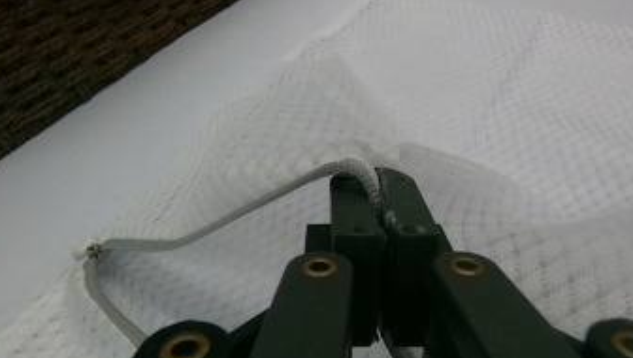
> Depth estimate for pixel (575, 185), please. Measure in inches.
Roughly 6.7in from the viewpoint.
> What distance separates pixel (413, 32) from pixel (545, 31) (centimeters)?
Somewhere around 8.8cm.
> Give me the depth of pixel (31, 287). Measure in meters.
Maybe 0.184m.
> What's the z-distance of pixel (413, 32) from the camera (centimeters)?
It's 28.9cm away.
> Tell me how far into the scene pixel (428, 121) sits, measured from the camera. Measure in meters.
0.218m from the camera.
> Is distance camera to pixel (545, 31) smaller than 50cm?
yep
